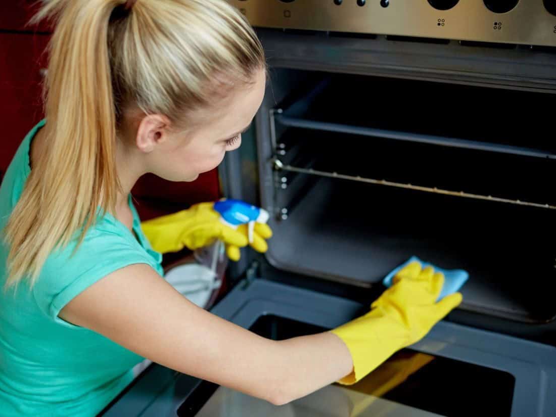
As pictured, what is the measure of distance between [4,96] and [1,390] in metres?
0.73

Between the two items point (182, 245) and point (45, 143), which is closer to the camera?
point (45, 143)

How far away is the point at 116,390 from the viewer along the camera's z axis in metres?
1.15

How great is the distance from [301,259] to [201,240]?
0.24 meters

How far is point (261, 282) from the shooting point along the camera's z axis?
1.36 metres

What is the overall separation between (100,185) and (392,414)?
0.61m

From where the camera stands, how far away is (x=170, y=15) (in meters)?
0.71

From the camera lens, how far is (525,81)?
94 cm

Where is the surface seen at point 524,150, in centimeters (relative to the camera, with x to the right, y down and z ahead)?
(41, -10, 102)

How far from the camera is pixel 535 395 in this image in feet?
3.34

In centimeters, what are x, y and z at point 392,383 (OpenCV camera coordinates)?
(20, 31, 108)

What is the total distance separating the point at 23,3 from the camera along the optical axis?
4.25 feet

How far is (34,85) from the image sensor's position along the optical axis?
1408 millimetres

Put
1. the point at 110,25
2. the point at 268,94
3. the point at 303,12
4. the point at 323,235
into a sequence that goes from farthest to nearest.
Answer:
the point at 323,235, the point at 268,94, the point at 303,12, the point at 110,25

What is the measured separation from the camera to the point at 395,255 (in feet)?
4.62

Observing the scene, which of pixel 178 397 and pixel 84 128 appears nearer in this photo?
pixel 84 128

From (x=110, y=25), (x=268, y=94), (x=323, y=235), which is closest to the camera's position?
(x=110, y=25)

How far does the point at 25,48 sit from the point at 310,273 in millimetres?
812

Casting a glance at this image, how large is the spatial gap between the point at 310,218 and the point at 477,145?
568mm

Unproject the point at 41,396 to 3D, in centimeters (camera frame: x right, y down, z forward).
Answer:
(-41, 33, 105)

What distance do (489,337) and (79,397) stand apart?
78 centimetres

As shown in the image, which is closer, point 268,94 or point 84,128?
point 84,128

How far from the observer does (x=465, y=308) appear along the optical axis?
120 centimetres
